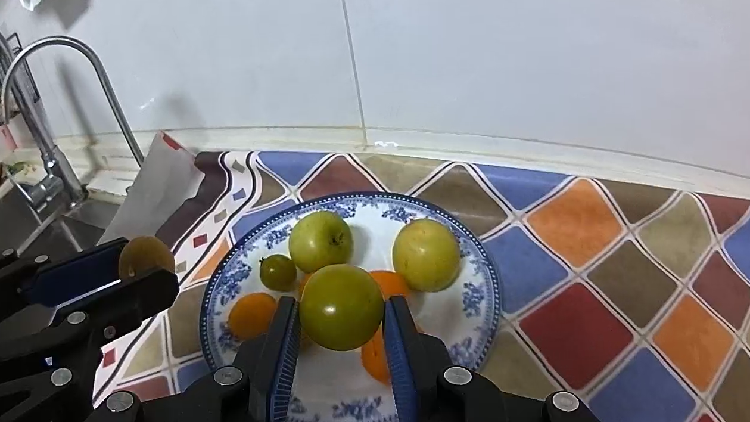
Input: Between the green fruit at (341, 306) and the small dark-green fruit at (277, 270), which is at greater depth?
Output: The small dark-green fruit
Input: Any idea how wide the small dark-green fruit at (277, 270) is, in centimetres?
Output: Approximately 2.8 cm
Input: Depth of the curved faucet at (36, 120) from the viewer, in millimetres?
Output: Approximately 411 mm
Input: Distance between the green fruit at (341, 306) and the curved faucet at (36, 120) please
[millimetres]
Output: Approximately 582 mm
